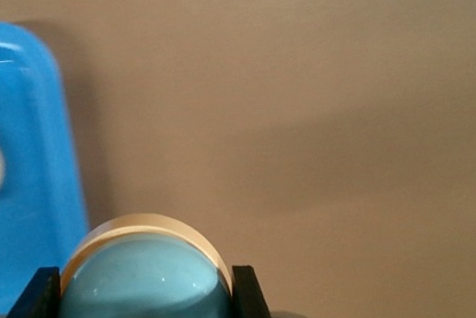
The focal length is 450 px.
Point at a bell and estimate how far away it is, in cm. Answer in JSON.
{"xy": [146, 310], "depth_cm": 12.5}
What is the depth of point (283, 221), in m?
0.327
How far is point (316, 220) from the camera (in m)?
0.329
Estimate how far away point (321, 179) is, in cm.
32.3
